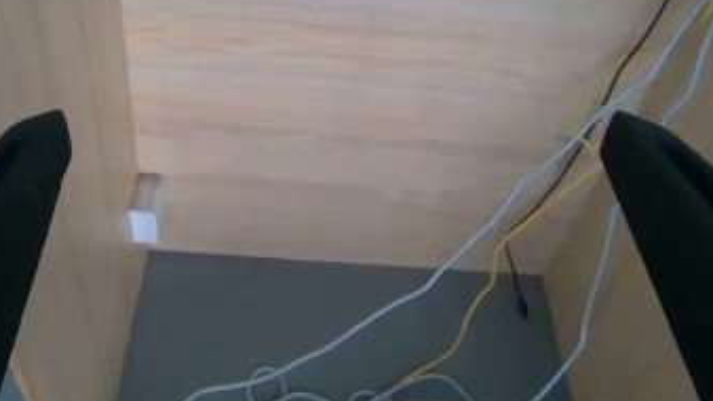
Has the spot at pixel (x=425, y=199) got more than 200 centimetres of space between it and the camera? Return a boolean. False
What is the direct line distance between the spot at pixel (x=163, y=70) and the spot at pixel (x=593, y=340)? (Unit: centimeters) 78.1 centimetres
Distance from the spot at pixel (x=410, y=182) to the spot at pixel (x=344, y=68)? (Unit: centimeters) 26.0 centimetres
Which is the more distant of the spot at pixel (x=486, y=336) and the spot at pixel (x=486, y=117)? The spot at pixel (x=486, y=336)
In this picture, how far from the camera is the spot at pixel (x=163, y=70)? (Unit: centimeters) 95.0 centimetres
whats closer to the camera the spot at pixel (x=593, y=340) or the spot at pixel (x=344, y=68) The spot at pixel (x=344, y=68)
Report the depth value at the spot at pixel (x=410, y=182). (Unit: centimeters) 114.5 centimetres
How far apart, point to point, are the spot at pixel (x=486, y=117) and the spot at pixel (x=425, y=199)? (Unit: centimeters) 19.5 centimetres
